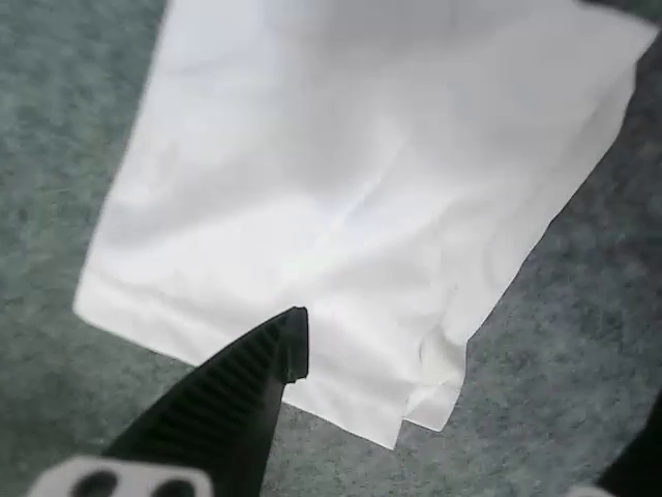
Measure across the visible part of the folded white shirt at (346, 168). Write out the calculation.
Actual span ≈ 16.4 cm
Endpoints: (145, 90), (537, 242)
Span in the image = √((537 - 145)² + (242 - 90)²) = 420 px
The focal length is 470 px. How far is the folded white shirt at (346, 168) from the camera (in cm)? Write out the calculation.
Depth = focal length × actual span / span in the image = 470 × 16.4 / 420 = 18.4 cm
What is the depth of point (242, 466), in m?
0.08
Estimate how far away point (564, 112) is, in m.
0.17
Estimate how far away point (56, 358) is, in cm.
23.3
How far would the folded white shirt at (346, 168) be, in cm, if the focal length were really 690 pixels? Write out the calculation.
Depth = focal length × actual span / span in the image = 690 × 16.4 / 420 = 26.9 cm
